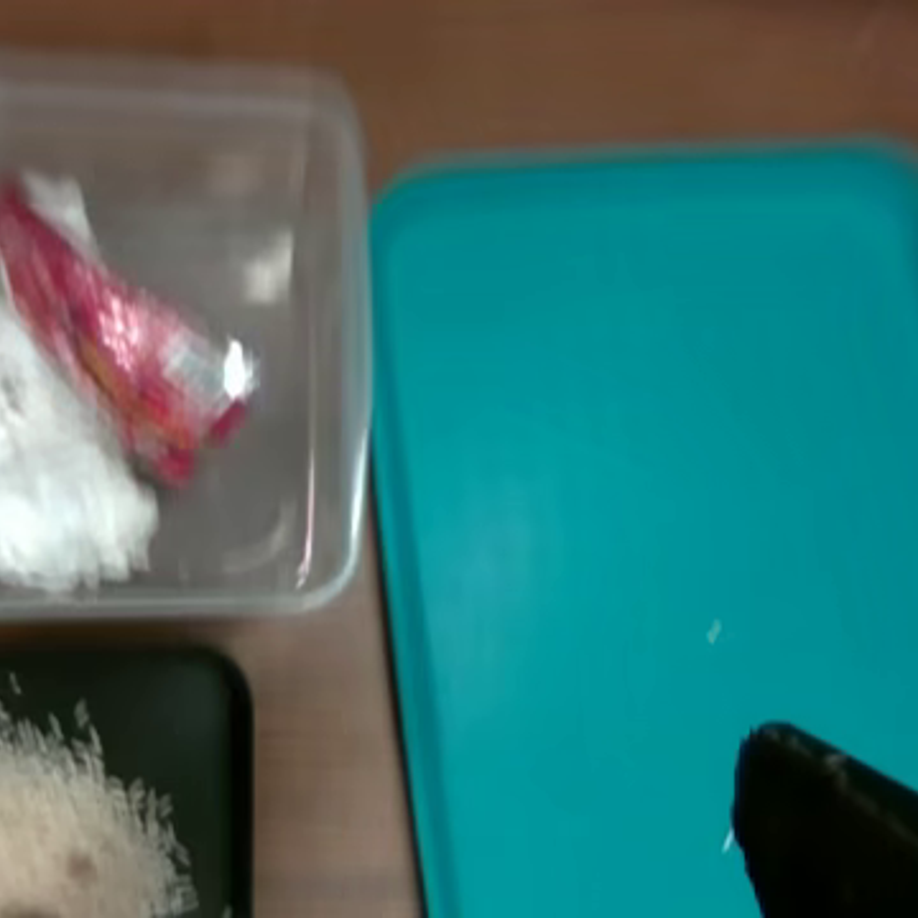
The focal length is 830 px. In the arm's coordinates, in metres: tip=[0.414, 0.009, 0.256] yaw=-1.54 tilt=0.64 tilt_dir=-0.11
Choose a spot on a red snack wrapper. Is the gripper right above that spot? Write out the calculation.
Red snack wrapper: pixel (174, 381)
Spot straight below the gripper: (279, 649)
Offset right in the image ≈ -0.047 m
Offset up in the image ≈ 0.111 m
Image right, in the arm's axes = (cos(yaw), sin(yaw)) = (cos(-1.54), sin(-1.54)) = (0.031, -1.000)
Image up, in the arm's axes = (-sin(yaw), cos(yaw)) = (1.000, 0.031)
Move = offset right * image right + offset up * image up = -0.047 * (0.031, -1.000) + 0.111 * (1.000, 0.031) = (0.110, 0.050) m
Target = tip + move = (0.414, 0.009) + (0.110, 0.050) = (0.524, 0.059) m
Distance to move = sqrt(0.110^2 + 0.050^2) = 0.121 m
Lined up (within 0.02 m)? 0.121 >= 0.02, so no
